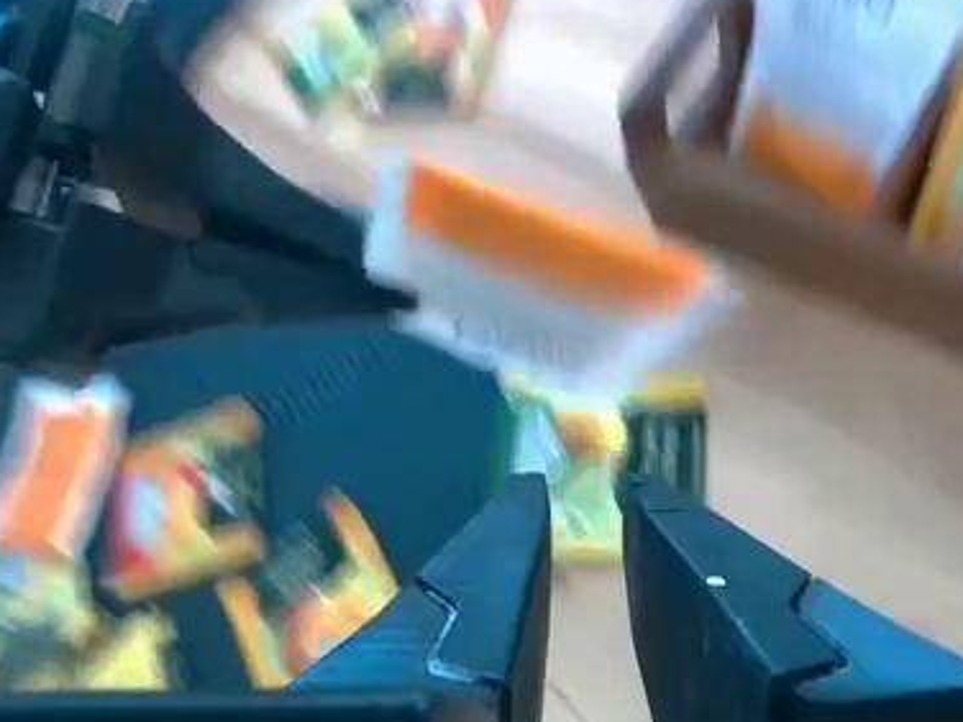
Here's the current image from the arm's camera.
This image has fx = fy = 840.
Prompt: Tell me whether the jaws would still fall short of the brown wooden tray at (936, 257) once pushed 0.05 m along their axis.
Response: Yes

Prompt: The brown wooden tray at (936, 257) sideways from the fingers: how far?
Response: Right: 4.1 in

